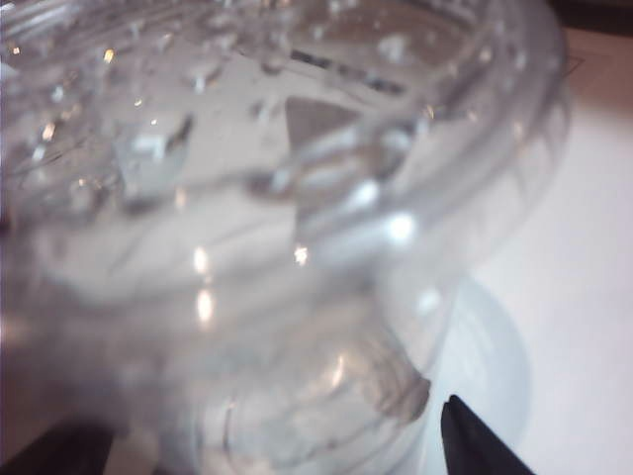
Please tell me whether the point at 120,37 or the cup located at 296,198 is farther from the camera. The point at 120,37
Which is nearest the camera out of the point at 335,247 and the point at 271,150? The point at 335,247
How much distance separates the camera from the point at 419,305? Roughly 7.2 inches
